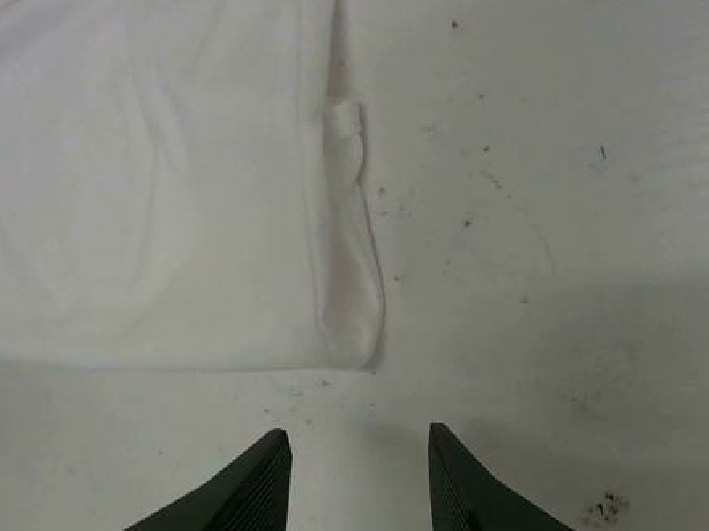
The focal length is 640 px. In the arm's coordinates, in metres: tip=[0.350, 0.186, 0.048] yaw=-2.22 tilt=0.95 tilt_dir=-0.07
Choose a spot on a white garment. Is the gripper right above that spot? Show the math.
White garment: at (116, 163)
Spot straight below the gripper: (421, 419)
Error right in the picture ≈ -0.129 m
Error up in the picture ≈ 0.081 m
Picture right, in the arm's axes = (cos(yaw), sin(yaw)) = (cos(-2.22), sin(-2.22)) = (-0.605, -0.797)
Picture up, in the arm's axes = (-sin(yaw), cos(yaw)) = (0.797, -0.605)
Move = error right * picture right + error up * picture up = -0.129 * (-0.605, -0.797) + 0.081 * (0.797, -0.605) = (0.143, 0.054) m
Target = tip + move = (0.350, 0.186) + (0.143, 0.054) = (0.493, 0.240) m
Length of the move = sqrt(0.143^2 + 0.054^2) = 0.153 m
Lined up (within 0.02 m)? 0.153 >= 0.02, so no
